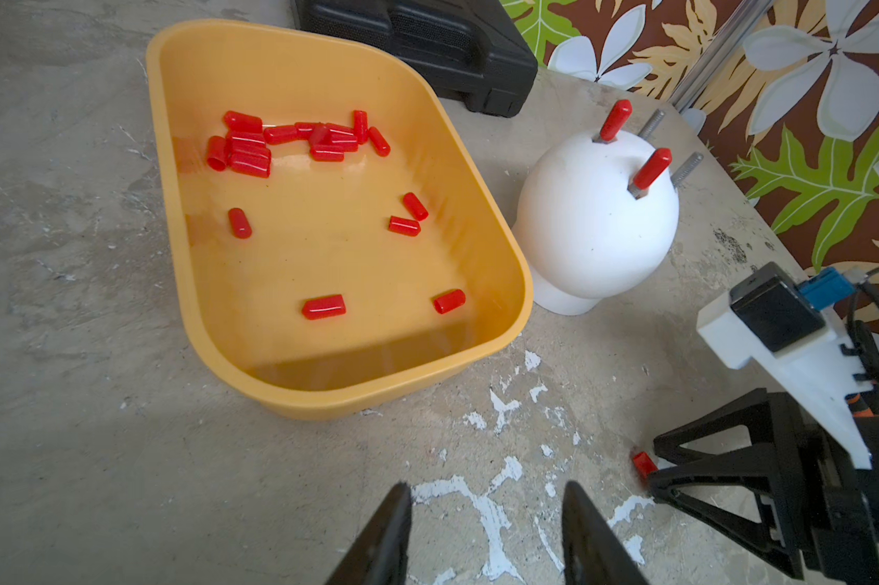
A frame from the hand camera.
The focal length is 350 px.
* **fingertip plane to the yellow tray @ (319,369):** 9.9 centimeters.
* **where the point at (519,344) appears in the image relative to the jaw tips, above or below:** Above.
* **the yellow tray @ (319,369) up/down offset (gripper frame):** 3.1 centimeters down.
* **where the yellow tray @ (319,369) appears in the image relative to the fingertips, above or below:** Above.
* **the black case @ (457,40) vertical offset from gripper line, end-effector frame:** 15.4 centimeters up.
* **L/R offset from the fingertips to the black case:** 3.3 centimeters left.
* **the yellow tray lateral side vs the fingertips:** Left.
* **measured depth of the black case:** 35.8 centimeters.
